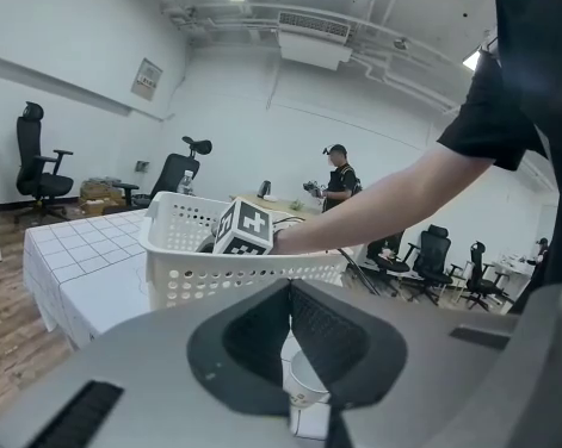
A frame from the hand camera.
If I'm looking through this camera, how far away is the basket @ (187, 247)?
0.414 meters

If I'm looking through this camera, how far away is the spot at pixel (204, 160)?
2.678 meters

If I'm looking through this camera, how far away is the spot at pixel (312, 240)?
0.284 meters

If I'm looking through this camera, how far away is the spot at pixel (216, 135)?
2.567 meters

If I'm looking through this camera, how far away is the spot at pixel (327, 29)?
1.319 meters

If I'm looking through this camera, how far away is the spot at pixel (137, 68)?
1.552 meters

